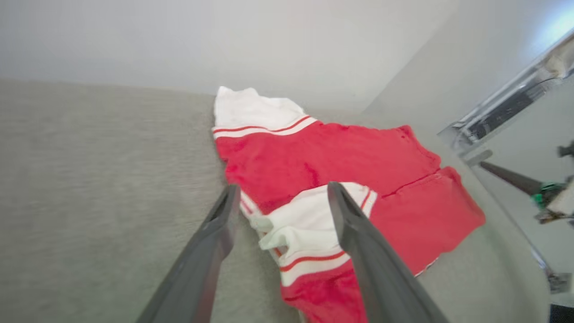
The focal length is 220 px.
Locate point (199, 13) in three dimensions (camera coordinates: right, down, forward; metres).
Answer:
(-0.136, -0.217, 0.334)

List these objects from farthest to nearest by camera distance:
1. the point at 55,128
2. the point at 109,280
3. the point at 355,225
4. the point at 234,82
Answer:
the point at 234,82
the point at 55,128
the point at 109,280
the point at 355,225

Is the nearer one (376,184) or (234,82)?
(376,184)

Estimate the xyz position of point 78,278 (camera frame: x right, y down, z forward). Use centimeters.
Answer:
(-14.2, 8.6, 14.1)

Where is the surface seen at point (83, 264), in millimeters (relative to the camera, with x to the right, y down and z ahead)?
(-143, 78, 147)

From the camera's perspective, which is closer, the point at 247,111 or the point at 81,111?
the point at 81,111

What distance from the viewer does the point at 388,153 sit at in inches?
16.69

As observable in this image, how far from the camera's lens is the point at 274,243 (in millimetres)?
183

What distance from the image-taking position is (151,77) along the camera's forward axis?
1.241 feet

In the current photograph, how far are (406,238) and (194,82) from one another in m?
0.438

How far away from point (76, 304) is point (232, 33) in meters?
0.394

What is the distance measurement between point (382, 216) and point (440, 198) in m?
0.159

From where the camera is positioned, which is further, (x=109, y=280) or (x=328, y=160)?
(x=328, y=160)

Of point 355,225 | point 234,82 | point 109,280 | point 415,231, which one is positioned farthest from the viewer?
point 234,82

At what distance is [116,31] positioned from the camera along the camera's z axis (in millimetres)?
309

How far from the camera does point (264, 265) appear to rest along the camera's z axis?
0.193 m

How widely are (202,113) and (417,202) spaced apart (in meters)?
0.354

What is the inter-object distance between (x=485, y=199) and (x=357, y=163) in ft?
1.166

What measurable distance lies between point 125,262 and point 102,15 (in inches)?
12.96

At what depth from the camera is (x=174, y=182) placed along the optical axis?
212mm

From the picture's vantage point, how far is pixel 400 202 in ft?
1.107

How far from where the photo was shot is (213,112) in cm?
30.3

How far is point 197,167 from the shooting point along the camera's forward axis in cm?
23.4
